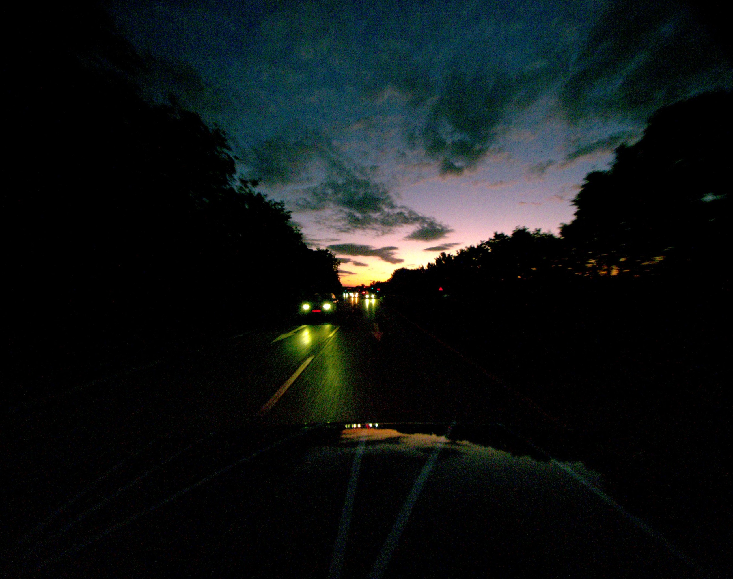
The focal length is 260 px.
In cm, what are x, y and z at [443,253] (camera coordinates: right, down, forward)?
(1747, -908, 5967)

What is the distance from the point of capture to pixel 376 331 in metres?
11.1

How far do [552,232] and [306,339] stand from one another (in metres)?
25.4

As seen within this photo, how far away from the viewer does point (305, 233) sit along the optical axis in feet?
124

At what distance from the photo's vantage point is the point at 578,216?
2075cm

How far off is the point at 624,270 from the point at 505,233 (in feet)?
54.9

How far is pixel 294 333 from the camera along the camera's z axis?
11.1 m

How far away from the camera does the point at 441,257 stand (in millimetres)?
59686

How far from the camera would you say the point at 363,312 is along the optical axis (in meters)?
20.9

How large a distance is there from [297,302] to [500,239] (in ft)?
99.1

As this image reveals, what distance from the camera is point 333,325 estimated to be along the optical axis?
1333 cm

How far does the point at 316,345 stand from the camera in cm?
835

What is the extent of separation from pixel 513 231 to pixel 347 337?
3049 centimetres

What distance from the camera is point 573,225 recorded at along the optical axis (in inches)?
784

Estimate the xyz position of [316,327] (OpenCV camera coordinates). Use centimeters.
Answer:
(-257, 175, 1282)

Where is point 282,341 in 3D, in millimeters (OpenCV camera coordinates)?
(-3062, 1768, 9276)
